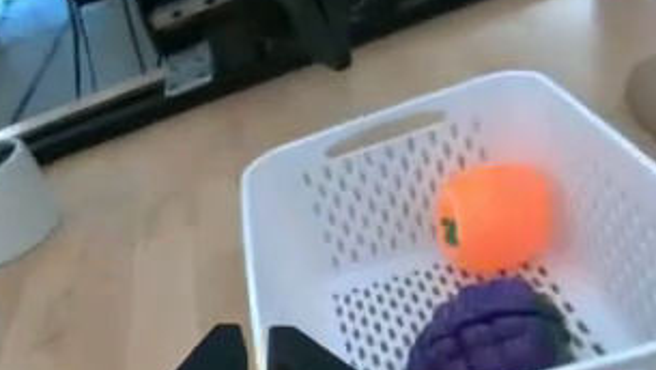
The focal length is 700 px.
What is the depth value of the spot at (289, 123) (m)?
The camera is separated from the spot at (289, 123) by 0.603 meters.

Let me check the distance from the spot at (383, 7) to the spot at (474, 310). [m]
The spot at (474, 310) lies at a distance from the spot at (383, 7) of about 0.475 meters.

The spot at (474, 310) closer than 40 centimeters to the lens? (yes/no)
yes

